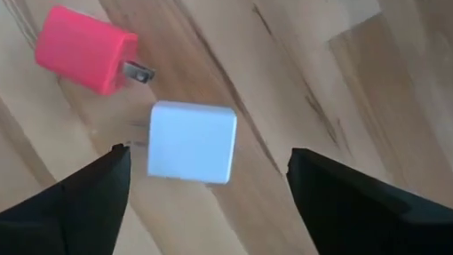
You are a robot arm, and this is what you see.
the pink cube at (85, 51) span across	4.0 centimetres
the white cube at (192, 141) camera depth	14.5 centimetres
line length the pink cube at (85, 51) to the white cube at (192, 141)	6.8 centimetres
